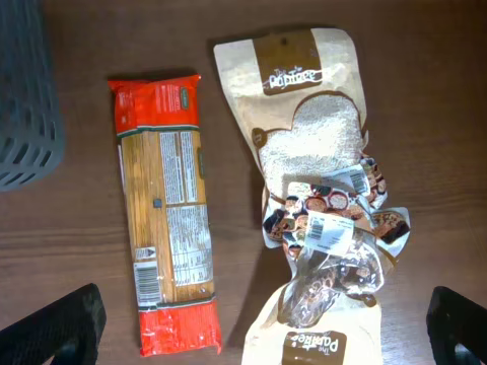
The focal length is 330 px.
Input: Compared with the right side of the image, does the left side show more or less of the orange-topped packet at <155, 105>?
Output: more
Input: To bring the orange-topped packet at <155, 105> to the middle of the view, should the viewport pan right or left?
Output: left
